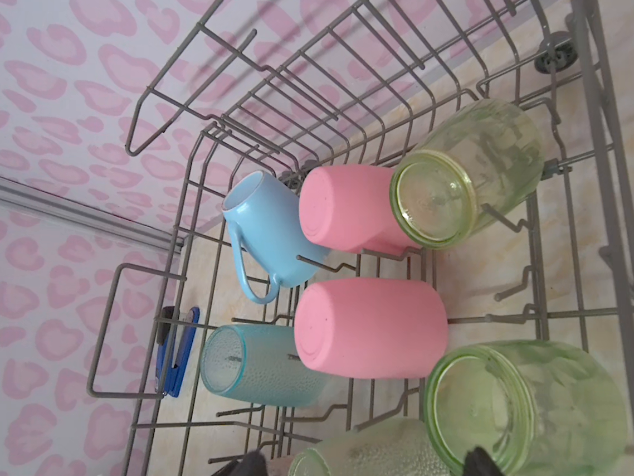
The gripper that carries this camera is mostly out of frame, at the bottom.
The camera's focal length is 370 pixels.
**How far left or right of the fingertips is the light-blue mug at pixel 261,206 (millimeters)? Leave out the unit. Positive means right.**
-94

**How deep is the light-blue mug relative to the fingertips, in the gripper's pointing direction (millimeters)? Leave out the unit.**
290

**What is the distance that the fingertips are from the cup at pixel 372,324 (millimeters)? Leave out the unit.**
166

